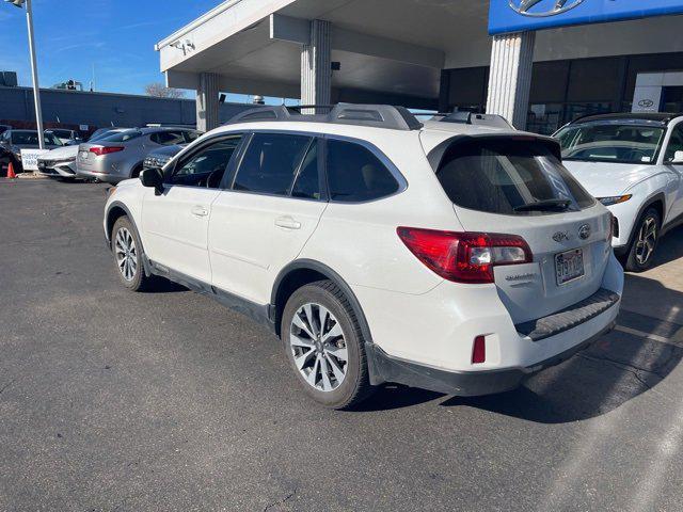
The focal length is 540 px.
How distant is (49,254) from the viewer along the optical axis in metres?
7.07

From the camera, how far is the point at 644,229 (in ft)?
20.3

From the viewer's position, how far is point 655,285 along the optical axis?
19.1 feet

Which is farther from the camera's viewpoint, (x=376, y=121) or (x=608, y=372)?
(x=608, y=372)

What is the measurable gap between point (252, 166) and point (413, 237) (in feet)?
5.52

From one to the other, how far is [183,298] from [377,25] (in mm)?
12062

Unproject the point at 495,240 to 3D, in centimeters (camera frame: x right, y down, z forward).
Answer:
(76, -8, 264)

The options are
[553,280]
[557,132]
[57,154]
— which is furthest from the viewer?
[57,154]

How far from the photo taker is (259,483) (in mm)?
2578

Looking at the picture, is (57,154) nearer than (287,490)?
No

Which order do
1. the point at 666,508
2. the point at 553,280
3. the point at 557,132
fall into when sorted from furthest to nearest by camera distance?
the point at 557,132 > the point at 553,280 > the point at 666,508

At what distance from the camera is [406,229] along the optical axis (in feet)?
8.93

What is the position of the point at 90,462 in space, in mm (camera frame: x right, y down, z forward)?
(-1264, 1039, 2705)

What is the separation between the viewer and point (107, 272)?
6211 millimetres

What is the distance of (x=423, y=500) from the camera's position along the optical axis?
2.49m

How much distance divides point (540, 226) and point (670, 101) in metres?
12.9

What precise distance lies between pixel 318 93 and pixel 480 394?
13179 mm

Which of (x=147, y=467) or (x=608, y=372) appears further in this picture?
(x=608, y=372)

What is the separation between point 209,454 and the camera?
2791 mm

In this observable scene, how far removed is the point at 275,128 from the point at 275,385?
5.84 ft

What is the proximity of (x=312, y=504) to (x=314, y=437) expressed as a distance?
53 cm

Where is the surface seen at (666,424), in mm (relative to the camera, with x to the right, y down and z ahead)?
(1926, 996, 3188)

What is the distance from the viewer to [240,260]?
376cm
